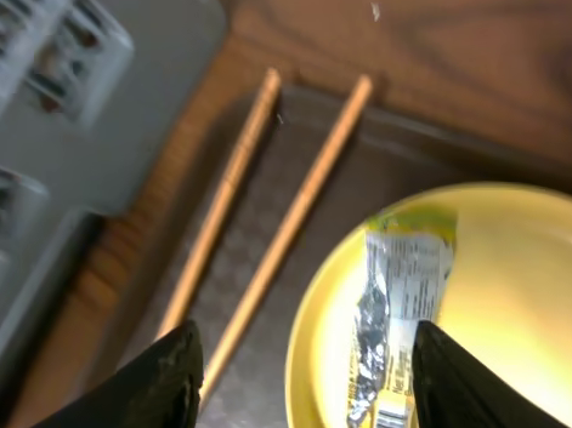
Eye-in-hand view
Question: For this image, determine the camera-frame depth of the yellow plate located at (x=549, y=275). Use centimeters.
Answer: 18.3 centimeters or so.

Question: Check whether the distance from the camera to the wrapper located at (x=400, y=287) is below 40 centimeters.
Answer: Yes.

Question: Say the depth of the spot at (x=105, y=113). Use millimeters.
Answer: It's about 233 millimeters away.

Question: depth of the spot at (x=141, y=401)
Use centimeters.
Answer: Its depth is about 6.4 centimeters.

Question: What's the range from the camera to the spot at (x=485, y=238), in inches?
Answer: 7.6 inches.

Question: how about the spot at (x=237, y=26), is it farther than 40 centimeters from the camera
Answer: No.

